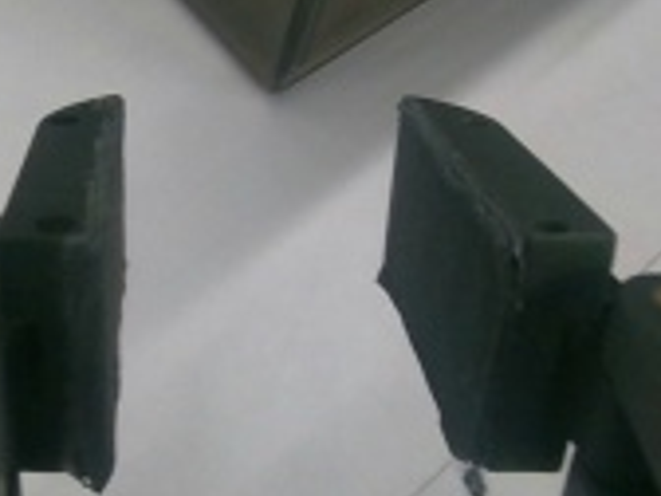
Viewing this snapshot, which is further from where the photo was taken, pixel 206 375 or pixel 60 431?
pixel 206 375

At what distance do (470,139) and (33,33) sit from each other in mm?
121

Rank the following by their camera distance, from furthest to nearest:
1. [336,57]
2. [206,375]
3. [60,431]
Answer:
[336,57] > [206,375] > [60,431]

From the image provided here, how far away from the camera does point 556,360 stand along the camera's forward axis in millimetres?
88

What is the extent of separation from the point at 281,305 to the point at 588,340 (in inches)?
3.66

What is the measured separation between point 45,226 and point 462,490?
0.111m

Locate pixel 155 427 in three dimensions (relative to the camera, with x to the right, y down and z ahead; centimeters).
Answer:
(-3.3, 3.3, 15.6)

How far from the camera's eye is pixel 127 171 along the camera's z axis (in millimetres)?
177

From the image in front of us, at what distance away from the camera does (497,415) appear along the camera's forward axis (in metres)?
0.090

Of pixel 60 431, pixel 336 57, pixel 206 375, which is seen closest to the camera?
pixel 60 431

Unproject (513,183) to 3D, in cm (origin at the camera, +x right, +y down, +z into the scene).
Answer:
(1.9, -0.7, 9.4)

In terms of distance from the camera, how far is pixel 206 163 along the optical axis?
0.596 ft

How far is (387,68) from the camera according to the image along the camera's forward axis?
204 mm

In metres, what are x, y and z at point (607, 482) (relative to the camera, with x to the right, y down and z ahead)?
(0.025, 0.021, 0.082)

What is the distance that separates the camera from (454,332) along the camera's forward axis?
97 mm

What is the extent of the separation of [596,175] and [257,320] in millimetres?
88

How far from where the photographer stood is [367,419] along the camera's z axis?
0.550ft

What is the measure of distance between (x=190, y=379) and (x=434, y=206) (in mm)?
76

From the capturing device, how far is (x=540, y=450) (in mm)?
92

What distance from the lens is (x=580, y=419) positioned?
8.8 cm

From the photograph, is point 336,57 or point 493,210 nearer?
point 493,210

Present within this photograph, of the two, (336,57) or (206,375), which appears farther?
(336,57)
